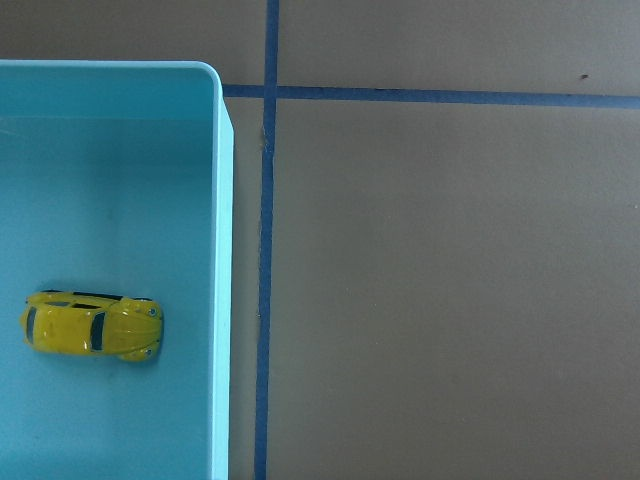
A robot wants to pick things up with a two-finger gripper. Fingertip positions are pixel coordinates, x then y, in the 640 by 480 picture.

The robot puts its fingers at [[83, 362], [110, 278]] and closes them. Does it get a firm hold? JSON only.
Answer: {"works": true}

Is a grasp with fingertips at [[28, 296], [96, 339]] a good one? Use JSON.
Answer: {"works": false, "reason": "finger_hits_object"}

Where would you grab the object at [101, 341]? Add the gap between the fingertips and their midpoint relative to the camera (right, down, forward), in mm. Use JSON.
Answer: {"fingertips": [[88, 360], [100, 282]], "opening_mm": 63, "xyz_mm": [-180, 66, 367]}

